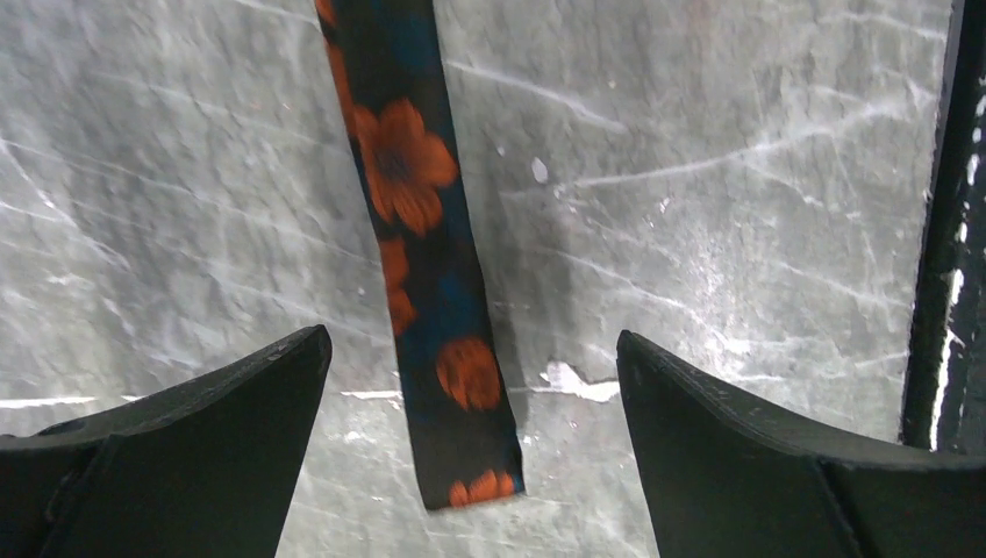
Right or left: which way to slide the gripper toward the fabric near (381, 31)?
Left.
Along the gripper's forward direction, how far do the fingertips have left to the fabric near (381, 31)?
88 millimetres.
